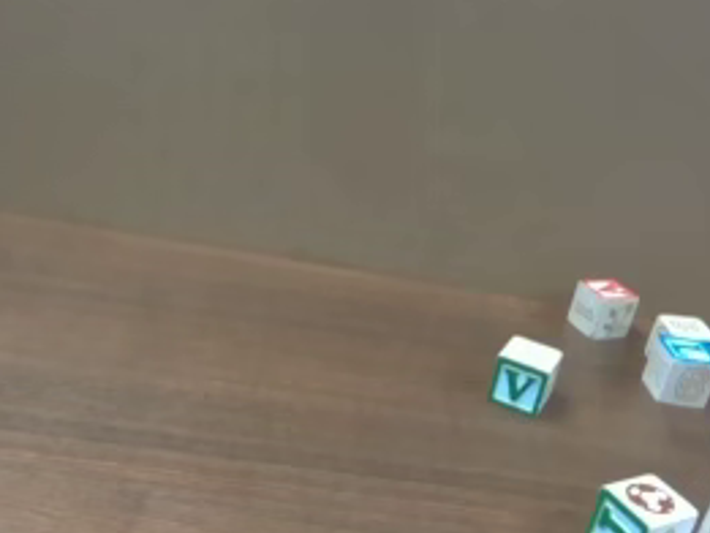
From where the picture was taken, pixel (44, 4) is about 0.580 m away.
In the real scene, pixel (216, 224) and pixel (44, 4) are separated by 0.182 m, point to point.
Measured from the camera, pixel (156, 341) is 0.495 m away.
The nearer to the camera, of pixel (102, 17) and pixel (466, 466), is pixel (466, 466).
